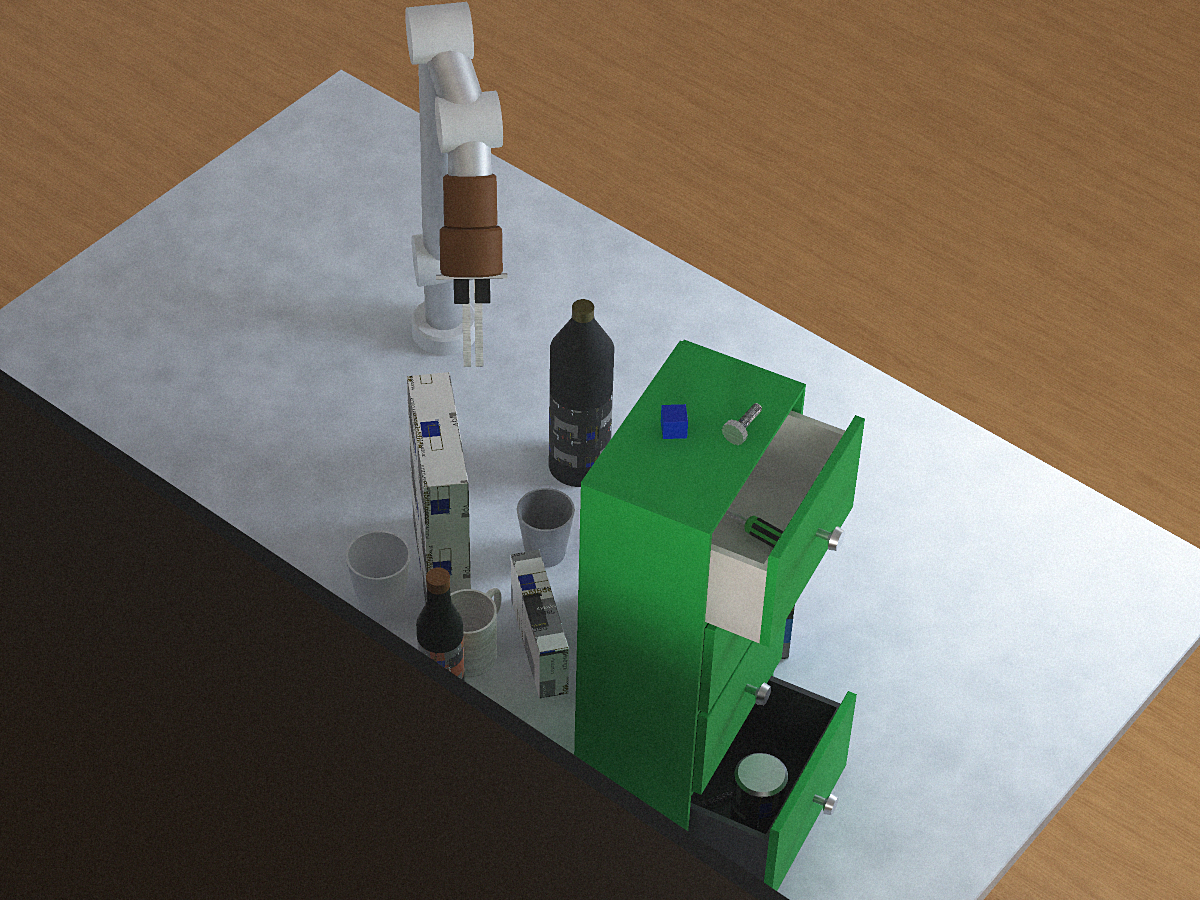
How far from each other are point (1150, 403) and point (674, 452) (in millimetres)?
2367

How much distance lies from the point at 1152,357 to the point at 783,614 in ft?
7.909

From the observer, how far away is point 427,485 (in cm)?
336.1

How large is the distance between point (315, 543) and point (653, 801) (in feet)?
2.307

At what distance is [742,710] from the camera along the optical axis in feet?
10.586

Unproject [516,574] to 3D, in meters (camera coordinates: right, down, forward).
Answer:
(-0.111, 0.165, 3.510)

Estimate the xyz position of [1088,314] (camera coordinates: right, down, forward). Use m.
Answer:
(0.966, -0.268, 5.233)

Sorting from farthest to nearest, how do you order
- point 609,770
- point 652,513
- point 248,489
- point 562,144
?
point 562,144 > point 248,489 > point 609,770 > point 652,513

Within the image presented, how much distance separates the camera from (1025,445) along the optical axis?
498.5 cm

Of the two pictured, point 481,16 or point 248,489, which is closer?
point 248,489

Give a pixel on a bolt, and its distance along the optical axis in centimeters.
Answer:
(738, 428), 290.1 centimeters

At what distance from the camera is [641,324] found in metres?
3.974

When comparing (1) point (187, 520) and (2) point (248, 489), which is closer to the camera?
(1) point (187, 520)

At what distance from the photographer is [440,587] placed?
10.883 feet

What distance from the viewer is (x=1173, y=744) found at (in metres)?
4.512

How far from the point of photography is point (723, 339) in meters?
3.956

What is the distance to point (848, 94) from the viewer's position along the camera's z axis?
5.684 metres

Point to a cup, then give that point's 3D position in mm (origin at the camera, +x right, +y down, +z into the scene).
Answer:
[379, 573], at (-299, 167, 3588)

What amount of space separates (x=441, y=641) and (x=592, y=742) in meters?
0.282
